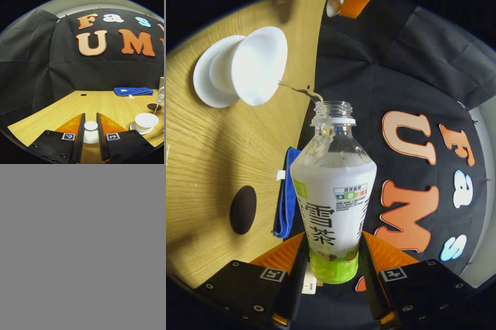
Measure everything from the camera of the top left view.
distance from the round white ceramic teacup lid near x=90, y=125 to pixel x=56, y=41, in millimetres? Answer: 885mm
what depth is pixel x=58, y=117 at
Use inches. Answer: 11.4in
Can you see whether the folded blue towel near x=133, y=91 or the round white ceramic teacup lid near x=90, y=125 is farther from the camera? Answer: The folded blue towel
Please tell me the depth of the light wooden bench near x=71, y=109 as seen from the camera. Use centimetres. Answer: 38.2cm
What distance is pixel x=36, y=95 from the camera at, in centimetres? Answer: 57.3cm
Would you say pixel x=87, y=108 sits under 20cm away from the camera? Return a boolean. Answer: False
